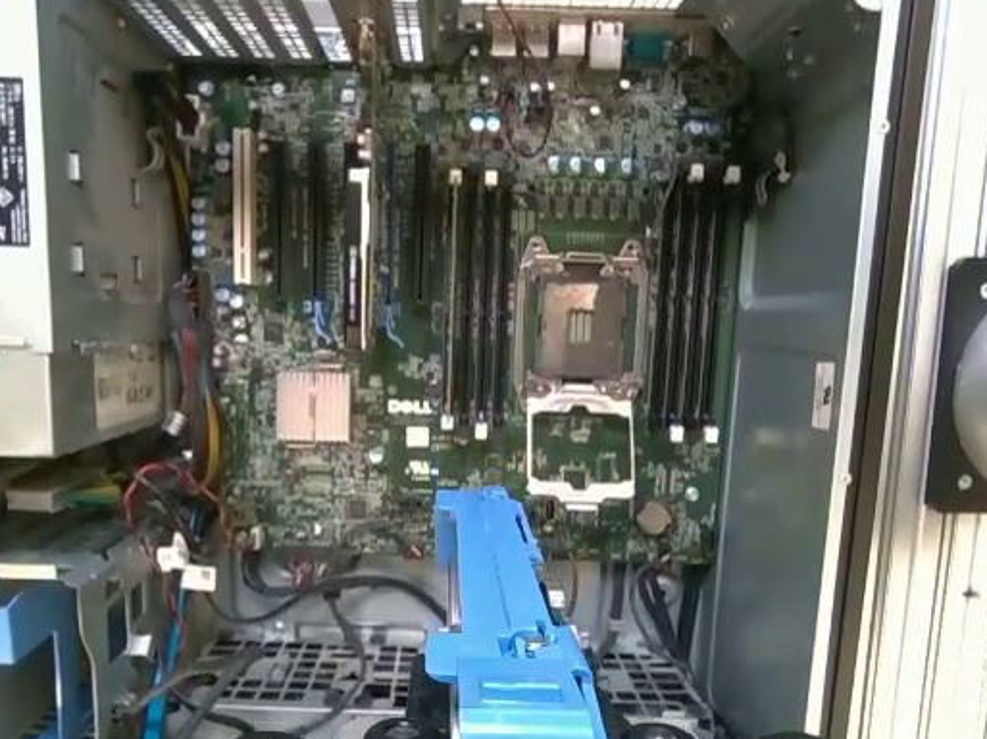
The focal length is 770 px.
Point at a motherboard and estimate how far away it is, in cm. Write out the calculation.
Pixel: (462, 266)
Opposite edges: (212, 300), (732, 300)
Size in the image = 732 − 212 = 520 px
Physical size ≈ 31.0 cm
Distance from the camera = focal length × physical size / size in the image = 770 × 31.0 / 520 = 45.9 cm
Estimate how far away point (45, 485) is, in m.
0.400
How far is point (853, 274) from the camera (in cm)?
32.4
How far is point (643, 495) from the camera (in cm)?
47.9
